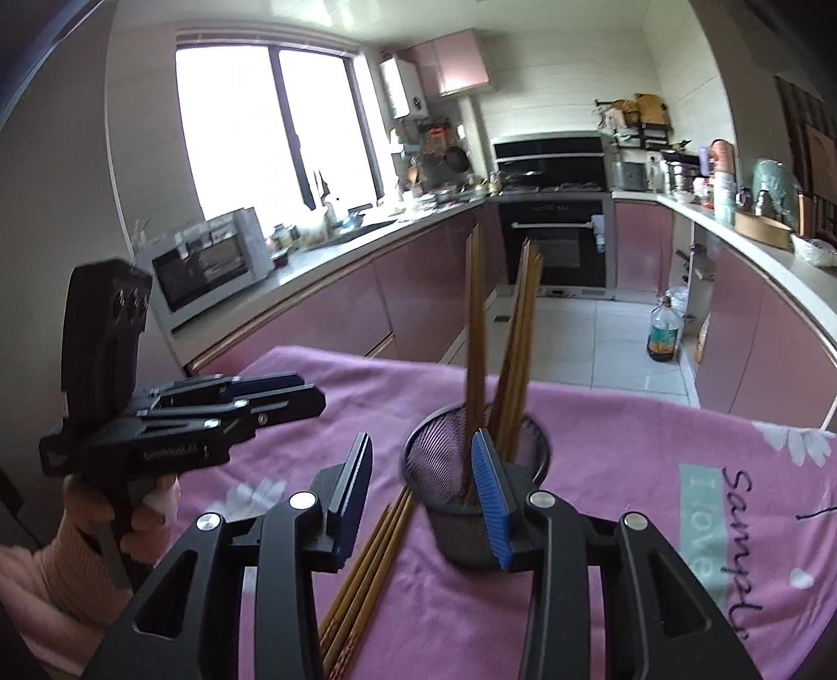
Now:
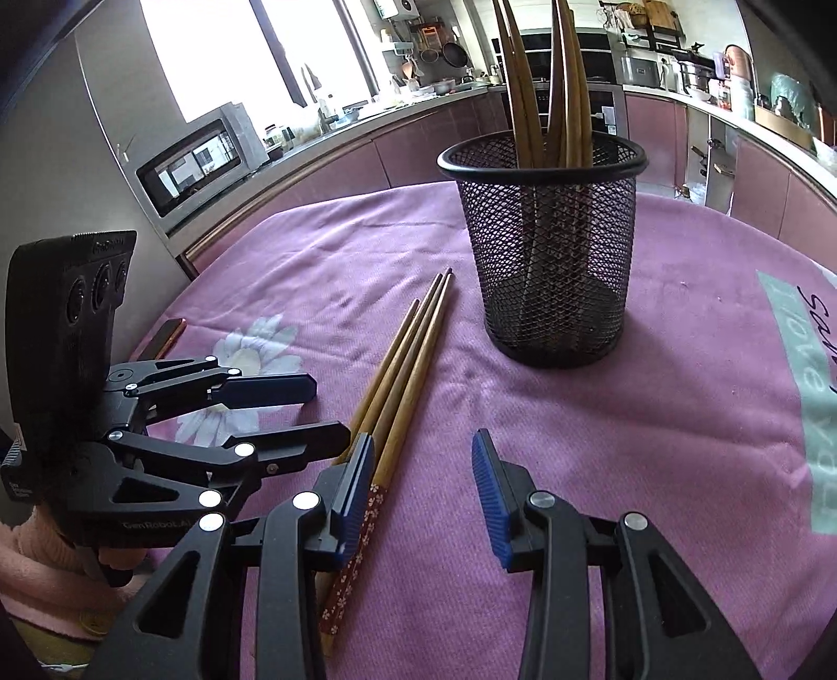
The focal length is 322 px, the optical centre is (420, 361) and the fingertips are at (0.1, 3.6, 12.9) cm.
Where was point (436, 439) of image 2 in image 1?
[392, 610]
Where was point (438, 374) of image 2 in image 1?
[397, 567]
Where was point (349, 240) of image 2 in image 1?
[340, 417]
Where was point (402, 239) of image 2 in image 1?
[383, 430]
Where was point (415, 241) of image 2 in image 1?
[393, 436]
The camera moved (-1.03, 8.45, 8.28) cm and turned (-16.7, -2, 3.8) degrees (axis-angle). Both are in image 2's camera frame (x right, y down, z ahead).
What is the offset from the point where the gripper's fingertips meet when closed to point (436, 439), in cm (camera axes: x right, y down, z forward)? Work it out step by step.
Match in image 1: (392, 610)
Lens distortion: too large to triangulate
Estimated depth ~ 14.1 cm
Right of the camera = (x - centre x) * depth / focal length = (436 - 420) * 14.1 / 322 = 0.7 cm
Down from the camera = (y - centre y) * depth / focal length = (439 - 361) * 14.1 / 322 = 3.4 cm
Offset = (right, down, depth) - fingertips = (0.7, 3.4, 14.1) - (0.1, 3.6, 12.9) = (0.6, -0.2, 1.2) cm
Between the fingers? maybe
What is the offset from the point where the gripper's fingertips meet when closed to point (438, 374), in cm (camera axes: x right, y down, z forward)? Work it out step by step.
Match in image 1: (397, 567)
Lens distortion: too large to triangulate
Estimated depth ~ 16.5 cm
Right of the camera = (x - centre x) * depth / focal length = (438 - 420) * 16.5 / 322 = 0.9 cm
Down from the camera = (y - centre y) * depth / focal length = (374 - 361) * 16.5 / 322 = 0.7 cm
Offset = (right, down, depth) - fingertips = (0.9, 0.7, 16.5) - (0.1, 3.6, 12.9) = (0.8, -2.9, 3.6) cm
Between the fingers? no
